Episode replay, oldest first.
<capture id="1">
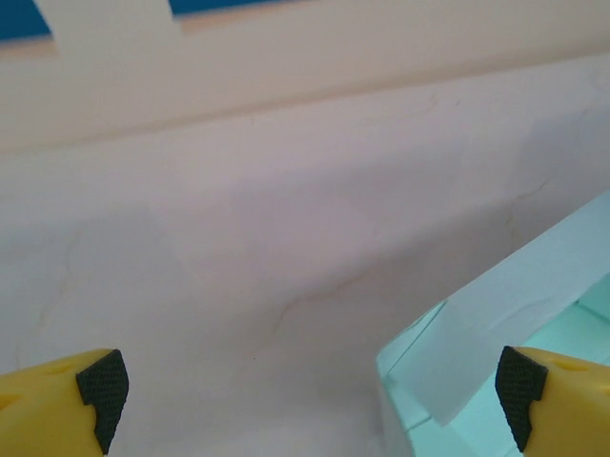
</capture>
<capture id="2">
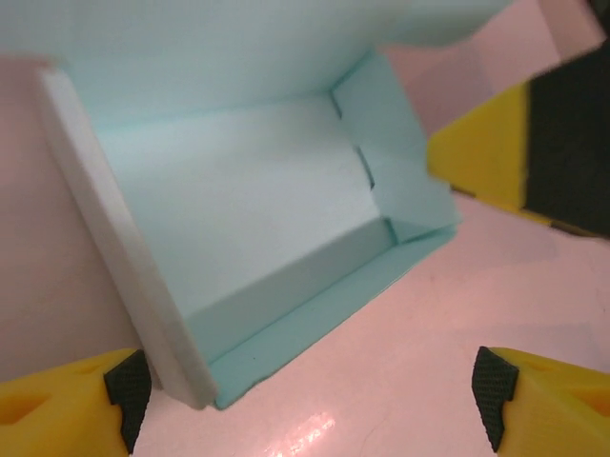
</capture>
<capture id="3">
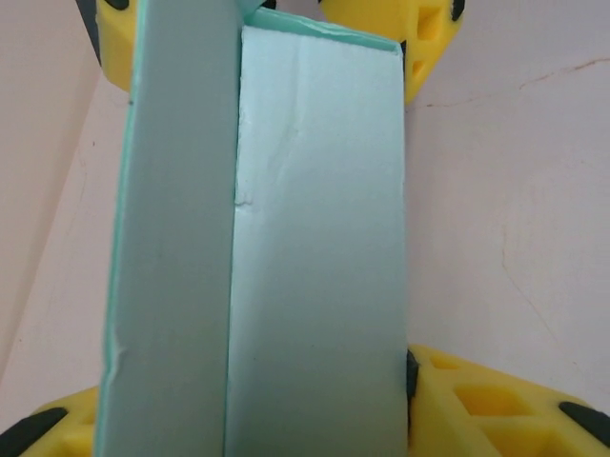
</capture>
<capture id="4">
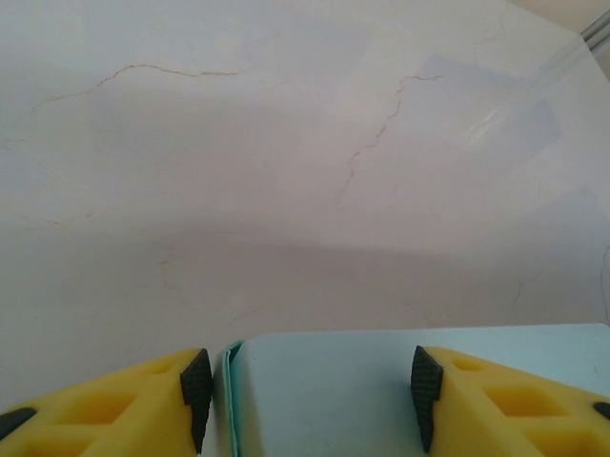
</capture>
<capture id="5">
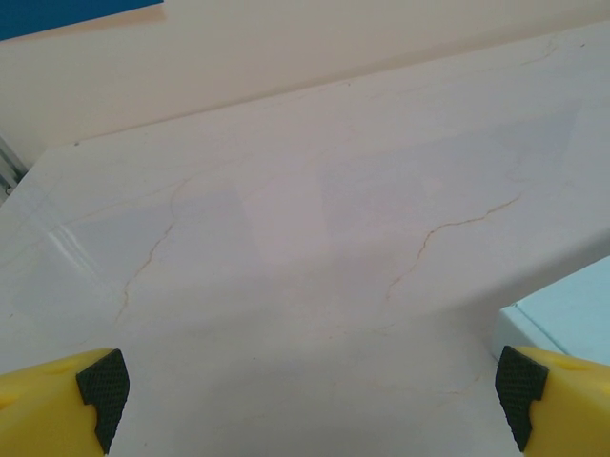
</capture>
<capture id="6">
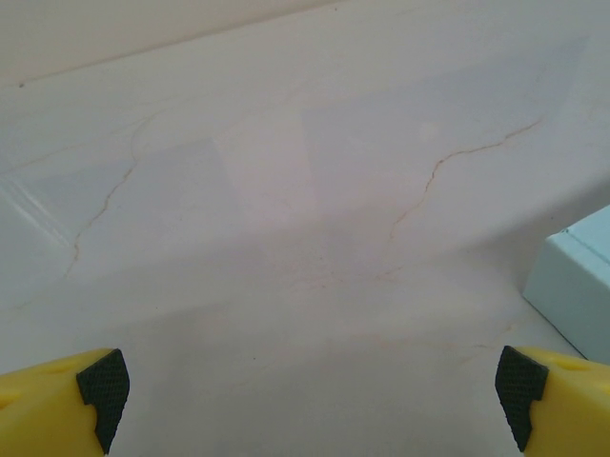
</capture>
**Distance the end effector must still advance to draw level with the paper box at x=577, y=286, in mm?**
About 34 mm.

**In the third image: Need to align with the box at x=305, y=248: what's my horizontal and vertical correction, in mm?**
Left 2 mm; up 34 mm.

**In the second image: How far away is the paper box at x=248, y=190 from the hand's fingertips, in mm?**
About 100 mm.

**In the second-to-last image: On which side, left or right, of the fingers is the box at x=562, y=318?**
Right.

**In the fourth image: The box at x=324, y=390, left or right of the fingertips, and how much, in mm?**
Right 3 mm.

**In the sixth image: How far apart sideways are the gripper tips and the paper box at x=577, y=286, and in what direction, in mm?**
Right 88 mm.

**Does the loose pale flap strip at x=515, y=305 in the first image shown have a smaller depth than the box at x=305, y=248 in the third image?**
No.

